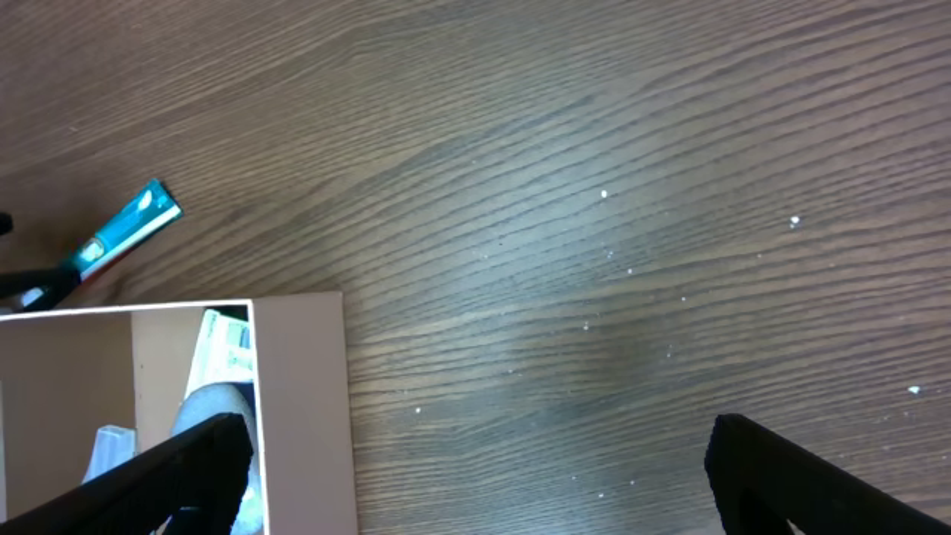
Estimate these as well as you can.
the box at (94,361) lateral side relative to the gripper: Left
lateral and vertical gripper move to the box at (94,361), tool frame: Left: 28.3 cm, down: 14.2 cm
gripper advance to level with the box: 22.0 cm
